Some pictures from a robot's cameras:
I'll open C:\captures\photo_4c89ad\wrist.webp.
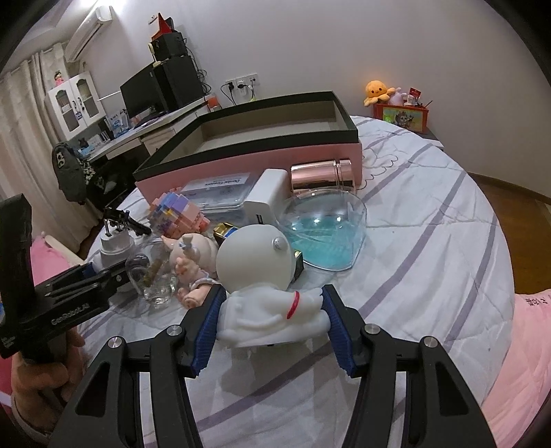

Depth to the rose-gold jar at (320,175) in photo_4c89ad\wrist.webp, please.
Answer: about 163mm
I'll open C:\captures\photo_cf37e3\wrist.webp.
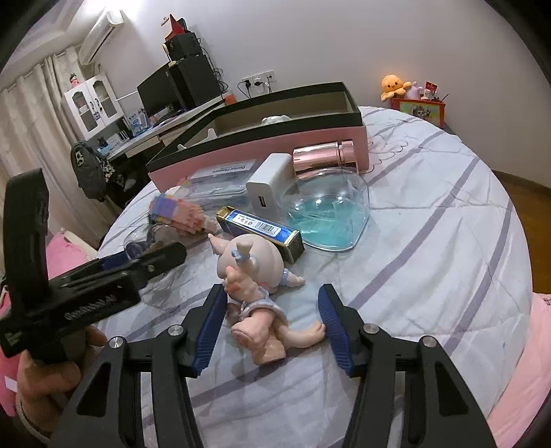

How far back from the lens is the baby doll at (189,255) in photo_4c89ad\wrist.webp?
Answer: about 132mm
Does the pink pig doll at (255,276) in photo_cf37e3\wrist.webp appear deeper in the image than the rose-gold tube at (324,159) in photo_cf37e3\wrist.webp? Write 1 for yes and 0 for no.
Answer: 0
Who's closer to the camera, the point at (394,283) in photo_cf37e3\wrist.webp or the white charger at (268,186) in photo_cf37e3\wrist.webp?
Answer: the point at (394,283) in photo_cf37e3\wrist.webp
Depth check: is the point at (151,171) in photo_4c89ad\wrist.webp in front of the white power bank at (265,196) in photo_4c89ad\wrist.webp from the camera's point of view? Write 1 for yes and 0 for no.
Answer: 0
